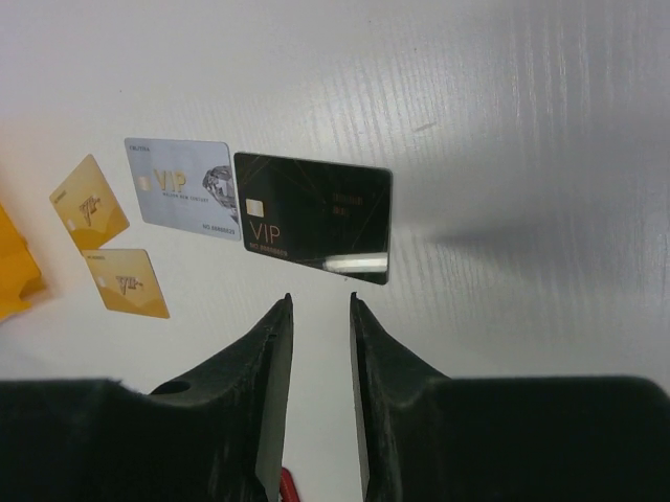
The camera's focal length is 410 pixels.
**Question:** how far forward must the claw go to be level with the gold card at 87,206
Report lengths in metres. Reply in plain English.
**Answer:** Counting only the direction the gripper points, the gold card at 87,206 is ahead of the jaw tips by 0.138 m.

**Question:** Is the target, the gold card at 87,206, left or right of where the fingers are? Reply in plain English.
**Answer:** To center on the gold card at 87,206, the arm must translate left.

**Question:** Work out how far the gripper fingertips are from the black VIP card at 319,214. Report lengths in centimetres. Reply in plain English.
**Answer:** The straight-line distance between the gripper tips and the black VIP card at 319,214 is 5.8 cm.

